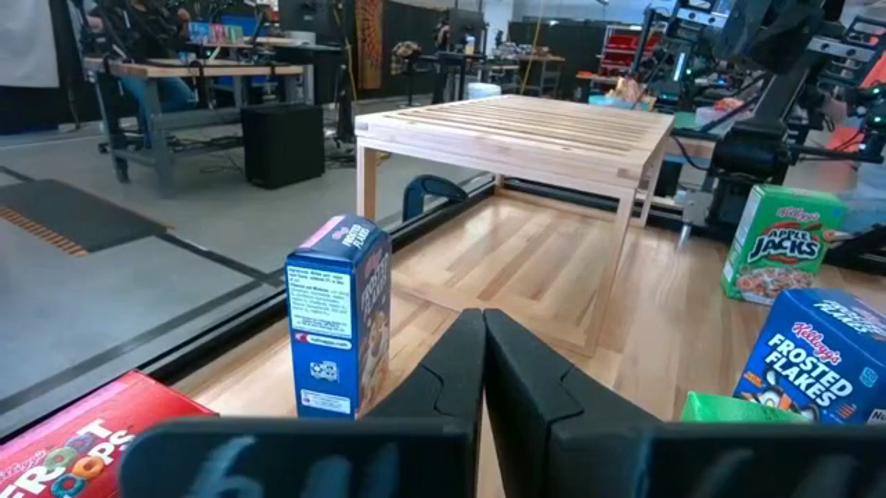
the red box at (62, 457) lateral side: Left.
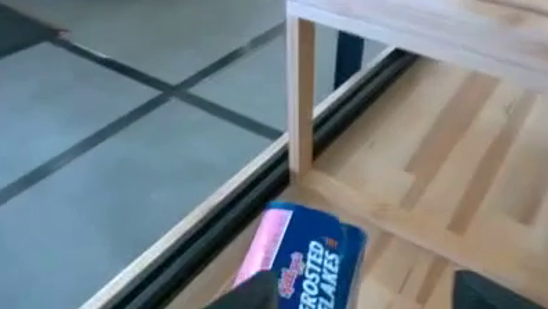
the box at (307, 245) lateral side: Left.
